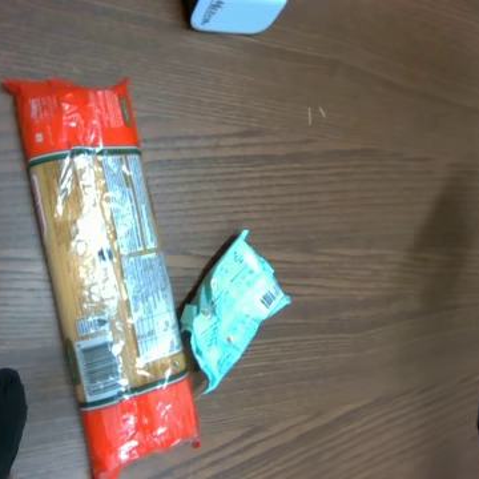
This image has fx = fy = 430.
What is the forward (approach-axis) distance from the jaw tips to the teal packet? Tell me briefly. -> Estimated 24.3 cm.
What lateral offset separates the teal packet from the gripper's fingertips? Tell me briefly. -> Probably 0.5 cm to the left.
